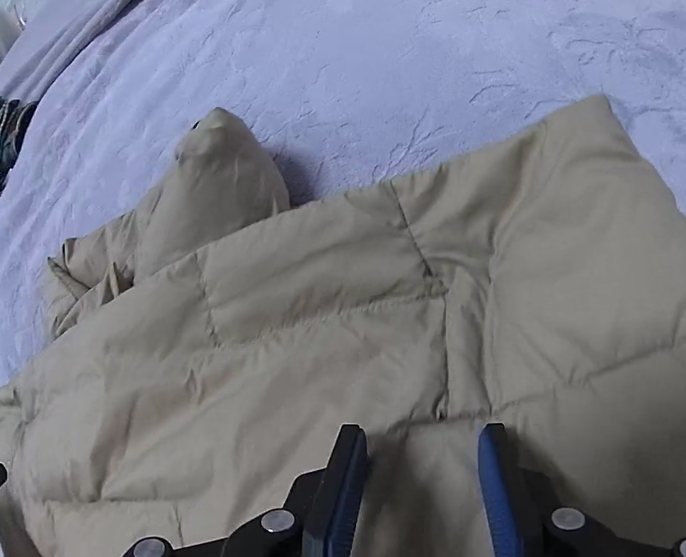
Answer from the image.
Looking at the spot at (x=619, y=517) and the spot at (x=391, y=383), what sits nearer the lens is the spot at (x=619, y=517).
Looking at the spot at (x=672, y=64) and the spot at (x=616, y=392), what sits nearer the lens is the spot at (x=616, y=392).
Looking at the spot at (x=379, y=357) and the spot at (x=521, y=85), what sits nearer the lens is the spot at (x=379, y=357).
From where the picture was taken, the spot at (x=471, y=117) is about 20.1cm away.
